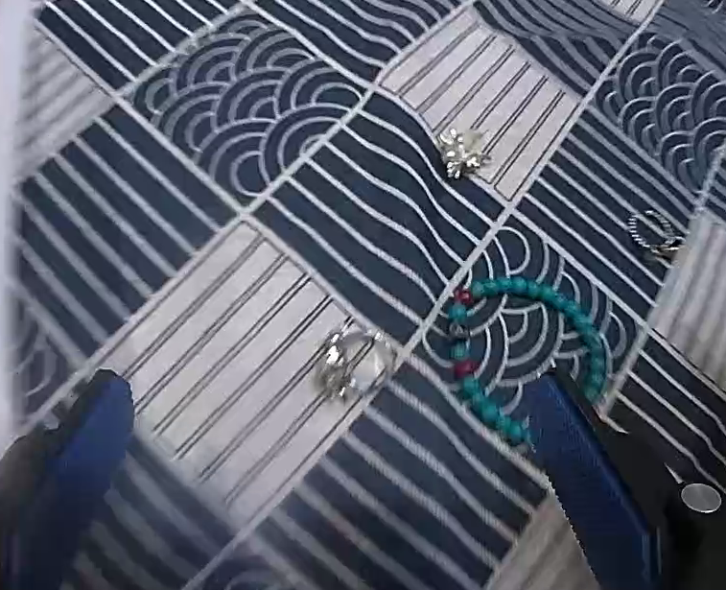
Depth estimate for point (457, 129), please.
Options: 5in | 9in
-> 9in
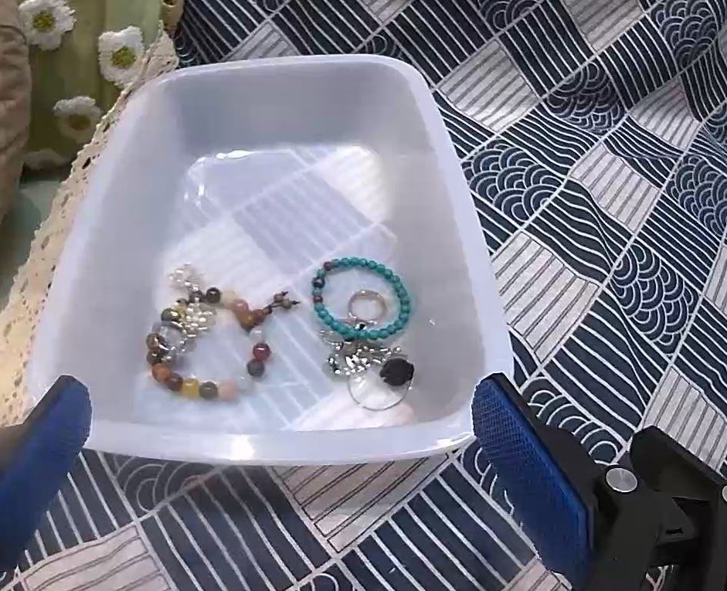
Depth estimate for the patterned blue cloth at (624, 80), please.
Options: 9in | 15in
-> 15in
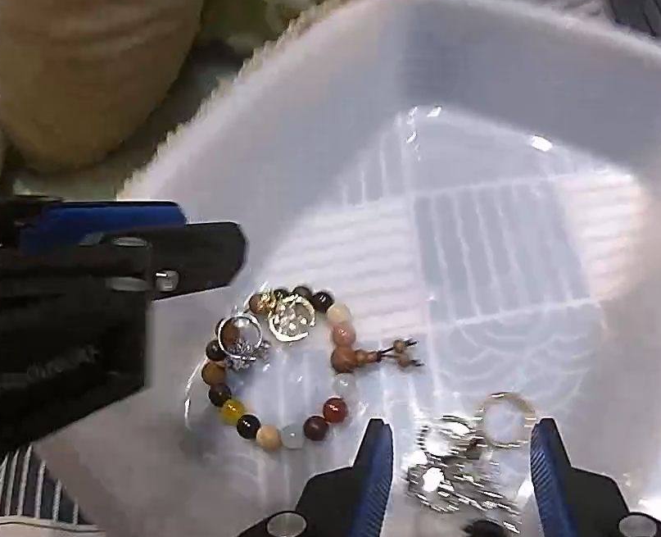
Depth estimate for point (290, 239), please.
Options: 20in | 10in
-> 10in
